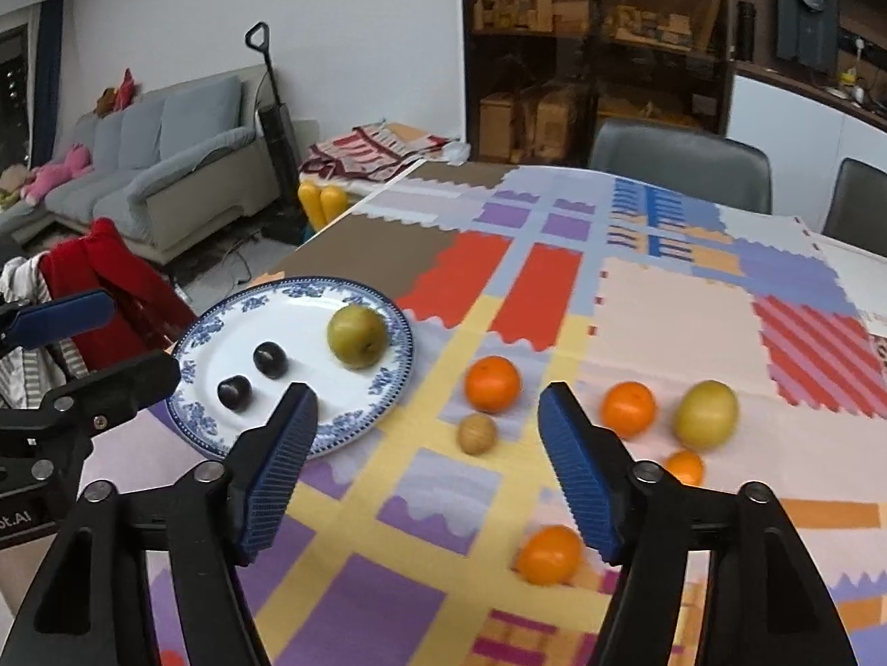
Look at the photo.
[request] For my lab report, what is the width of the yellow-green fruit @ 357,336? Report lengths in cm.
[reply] About 5.1 centimetres
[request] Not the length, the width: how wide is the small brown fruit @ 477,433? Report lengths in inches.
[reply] About 1.1 inches
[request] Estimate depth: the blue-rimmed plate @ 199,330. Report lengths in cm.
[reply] About 35.1 centimetres
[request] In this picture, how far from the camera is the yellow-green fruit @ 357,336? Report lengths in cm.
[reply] About 30.9 centimetres
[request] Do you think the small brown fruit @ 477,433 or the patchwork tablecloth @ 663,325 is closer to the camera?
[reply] The small brown fruit
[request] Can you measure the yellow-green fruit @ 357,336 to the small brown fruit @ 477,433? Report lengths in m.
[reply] About 0.117 metres
